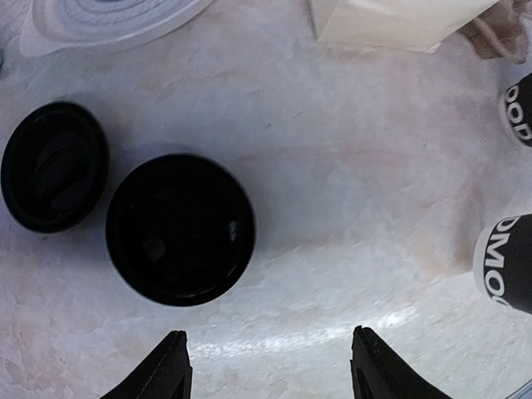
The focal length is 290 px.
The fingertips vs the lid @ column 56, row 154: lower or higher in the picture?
lower
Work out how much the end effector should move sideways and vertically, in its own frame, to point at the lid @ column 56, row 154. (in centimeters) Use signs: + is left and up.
+15.4, +4.1
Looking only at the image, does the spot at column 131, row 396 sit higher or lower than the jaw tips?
lower
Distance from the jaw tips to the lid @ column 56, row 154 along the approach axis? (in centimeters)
10.9
